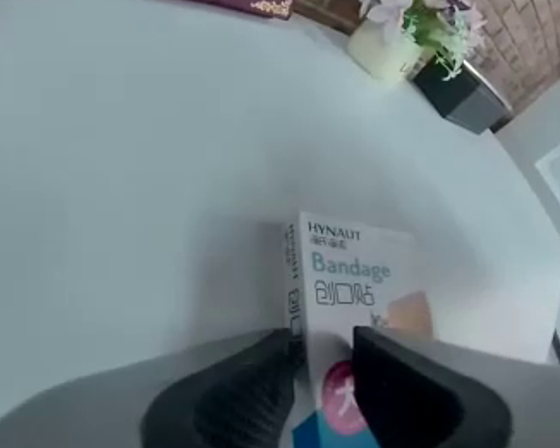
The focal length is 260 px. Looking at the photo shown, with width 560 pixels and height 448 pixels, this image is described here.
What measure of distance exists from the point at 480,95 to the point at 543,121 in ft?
3.04

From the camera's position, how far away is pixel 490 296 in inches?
8.04

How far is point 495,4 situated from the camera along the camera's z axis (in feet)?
1.22

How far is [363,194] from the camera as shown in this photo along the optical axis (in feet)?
0.63

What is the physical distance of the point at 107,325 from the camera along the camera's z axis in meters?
0.10

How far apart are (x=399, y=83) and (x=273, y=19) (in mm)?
246

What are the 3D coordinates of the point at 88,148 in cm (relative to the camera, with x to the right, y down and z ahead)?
(-10.3, -3.7, 12.1)

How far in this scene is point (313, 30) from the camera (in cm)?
33.8

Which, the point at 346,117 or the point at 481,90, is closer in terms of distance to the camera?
the point at 346,117

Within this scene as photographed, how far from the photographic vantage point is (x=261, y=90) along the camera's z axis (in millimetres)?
202

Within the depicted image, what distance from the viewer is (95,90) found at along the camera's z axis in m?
0.14

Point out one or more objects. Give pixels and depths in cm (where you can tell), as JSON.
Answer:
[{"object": "bandage box", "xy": [358, 270]}, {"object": "flower pot", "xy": [406, 30], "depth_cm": 27.0}]

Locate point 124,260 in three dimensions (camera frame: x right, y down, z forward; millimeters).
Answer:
(-68, 17, 108)

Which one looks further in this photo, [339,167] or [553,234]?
[553,234]

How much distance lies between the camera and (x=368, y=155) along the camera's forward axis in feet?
0.73

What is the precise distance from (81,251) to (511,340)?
0.34 meters
